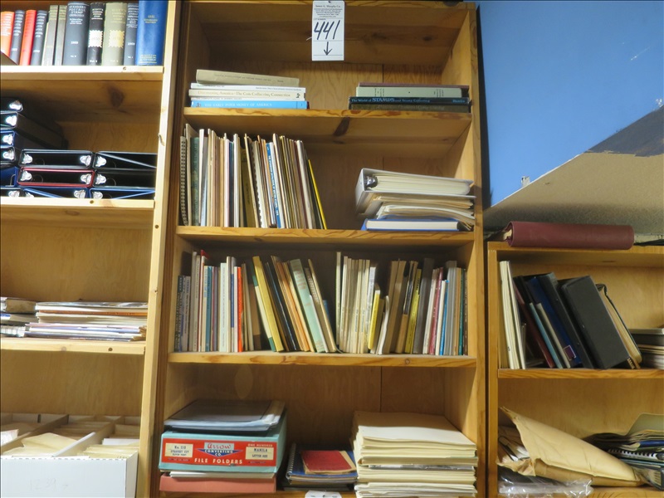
camera range to the manila envelope seen at (566, 456): 1.48m.
camera range to the brown leather-bound book seen at (568, 235): 1.51m.
camera range to the spiral-bound notebook seen at (320, 466): 1.52m.
camera range to the point at (508, 325): 1.54m.
camera range to the black book cover seen at (593, 321): 1.52m.
